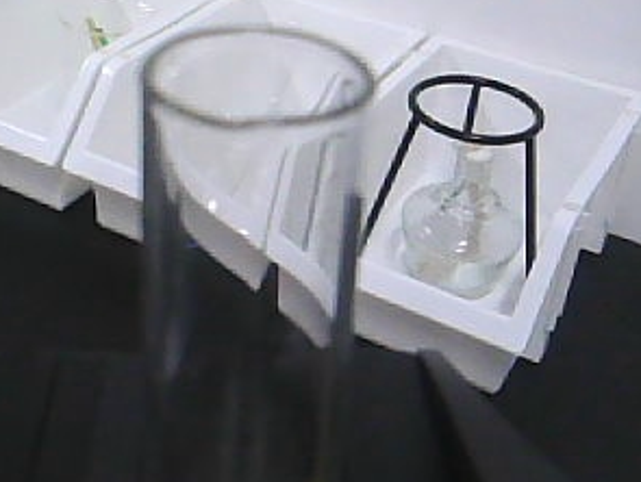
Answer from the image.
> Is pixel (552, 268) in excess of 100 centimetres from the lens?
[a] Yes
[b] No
[b] No
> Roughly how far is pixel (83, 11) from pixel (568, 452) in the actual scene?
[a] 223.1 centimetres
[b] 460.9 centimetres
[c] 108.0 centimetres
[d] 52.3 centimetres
[d] 52.3 centimetres
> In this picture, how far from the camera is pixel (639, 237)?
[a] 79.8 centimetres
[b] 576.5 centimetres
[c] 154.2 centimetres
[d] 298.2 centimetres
[a] 79.8 centimetres
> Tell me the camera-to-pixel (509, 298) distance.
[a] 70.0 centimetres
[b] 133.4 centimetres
[a] 70.0 centimetres
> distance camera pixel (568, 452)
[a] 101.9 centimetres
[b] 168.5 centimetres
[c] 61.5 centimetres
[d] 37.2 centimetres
[c] 61.5 centimetres
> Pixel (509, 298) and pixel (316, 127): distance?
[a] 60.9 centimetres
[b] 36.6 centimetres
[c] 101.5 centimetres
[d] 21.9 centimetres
[a] 60.9 centimetres
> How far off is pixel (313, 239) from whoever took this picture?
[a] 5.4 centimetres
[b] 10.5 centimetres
[b] 10.5 centimetres
